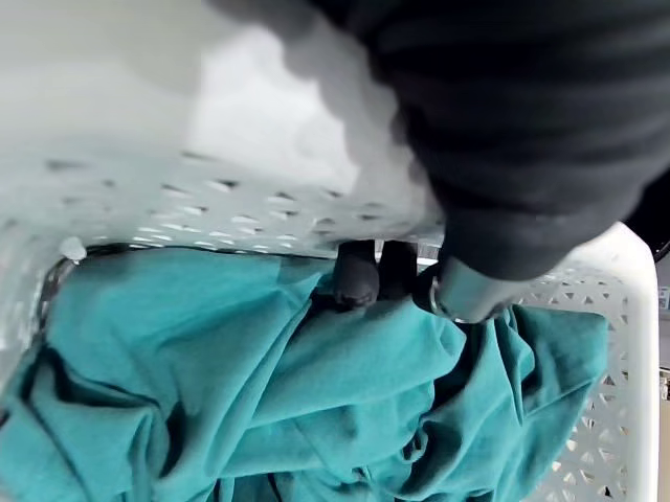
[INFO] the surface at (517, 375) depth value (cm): 15.8
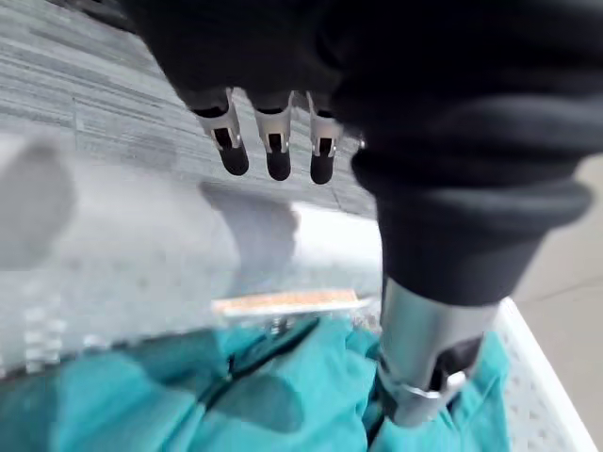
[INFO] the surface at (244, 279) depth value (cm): 9.6
